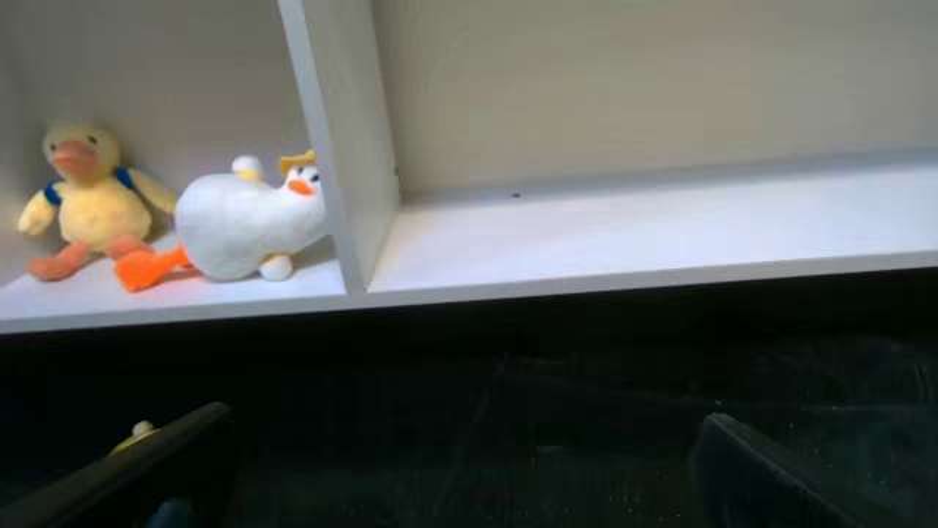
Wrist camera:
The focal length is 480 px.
If the goose plush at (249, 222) drifted to the right in the image and the yellow plush duck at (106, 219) didn't move, would the two get closer horizontally?
no

If I poke the yellow plush duck on its right side, will it slide toward the centre of the photo?
no

Is the goose plush lost if only the right half of the frame is kept?
yes

